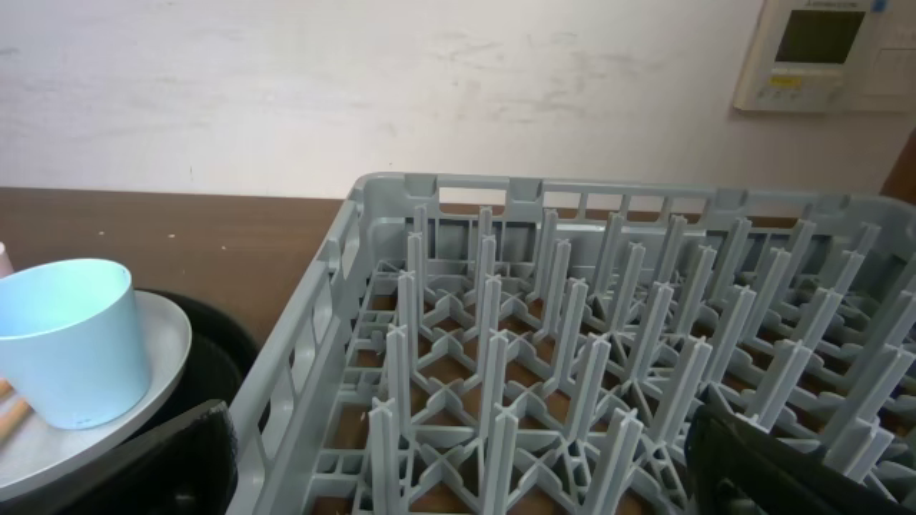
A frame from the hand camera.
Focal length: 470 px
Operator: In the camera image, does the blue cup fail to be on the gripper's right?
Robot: yes
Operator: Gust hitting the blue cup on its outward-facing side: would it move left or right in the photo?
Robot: right
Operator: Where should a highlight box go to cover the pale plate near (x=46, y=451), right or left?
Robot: left
